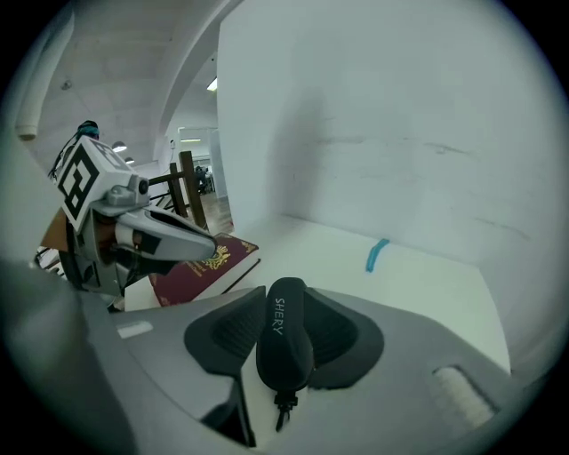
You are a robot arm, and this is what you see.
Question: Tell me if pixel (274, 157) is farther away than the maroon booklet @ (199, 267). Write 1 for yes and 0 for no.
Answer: 1

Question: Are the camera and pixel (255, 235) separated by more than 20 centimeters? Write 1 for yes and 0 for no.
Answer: 1

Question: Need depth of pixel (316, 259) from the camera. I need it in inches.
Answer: Around 13 inches.

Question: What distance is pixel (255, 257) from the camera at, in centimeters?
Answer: The camera is 29 centimeters from pixel (255, 257).

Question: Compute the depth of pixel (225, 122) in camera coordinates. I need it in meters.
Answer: About 0.58 meters.

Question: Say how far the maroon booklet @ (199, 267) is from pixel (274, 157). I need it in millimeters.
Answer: Around 452 millimeters.

